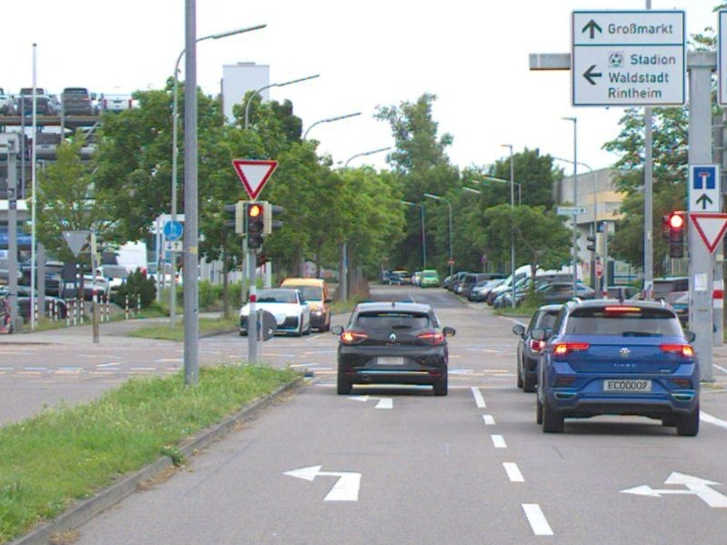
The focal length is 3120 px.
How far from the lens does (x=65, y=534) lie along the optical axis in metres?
17.8

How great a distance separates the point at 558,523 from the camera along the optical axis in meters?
20.7

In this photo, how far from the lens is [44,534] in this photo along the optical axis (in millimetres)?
17424

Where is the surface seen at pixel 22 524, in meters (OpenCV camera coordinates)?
(-1.90, 1.39, 17.37)

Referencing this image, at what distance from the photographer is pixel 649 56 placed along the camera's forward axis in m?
56.5

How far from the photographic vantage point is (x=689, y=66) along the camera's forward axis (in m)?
56.5

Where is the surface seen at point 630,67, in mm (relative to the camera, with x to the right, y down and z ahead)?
(4827, -3694, 56540)

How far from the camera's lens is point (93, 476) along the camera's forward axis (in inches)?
878

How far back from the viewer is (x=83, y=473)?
72.8ft

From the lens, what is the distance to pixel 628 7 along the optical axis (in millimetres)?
56580

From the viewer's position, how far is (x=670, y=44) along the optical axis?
186 ft

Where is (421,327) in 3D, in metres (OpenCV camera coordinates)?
(0.88, 0.83, 47.58)
